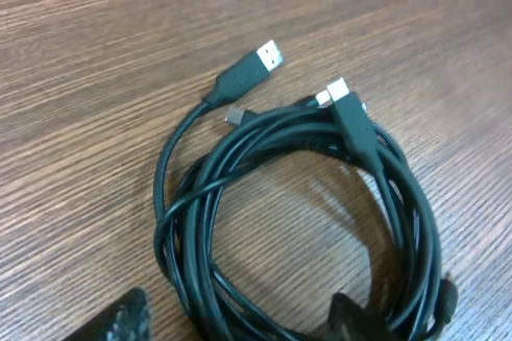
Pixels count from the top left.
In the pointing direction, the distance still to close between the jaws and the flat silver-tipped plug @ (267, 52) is 11.2 cm.
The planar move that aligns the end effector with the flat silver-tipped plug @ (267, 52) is 1.3 cm to the right and 5.9 cm up.
